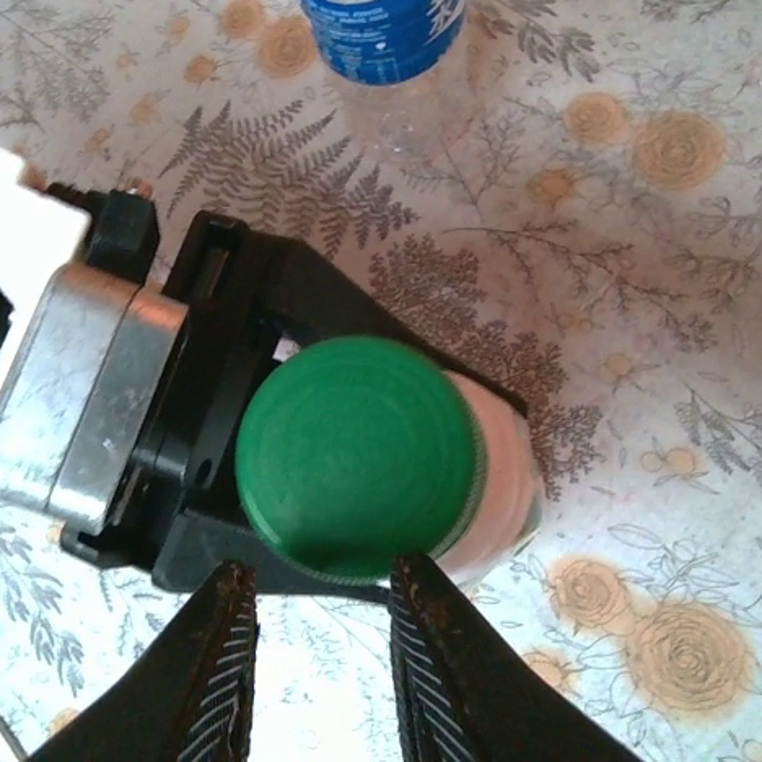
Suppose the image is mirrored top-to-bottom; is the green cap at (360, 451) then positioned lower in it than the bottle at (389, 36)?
no

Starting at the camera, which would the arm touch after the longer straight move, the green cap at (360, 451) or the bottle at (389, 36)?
the bottle

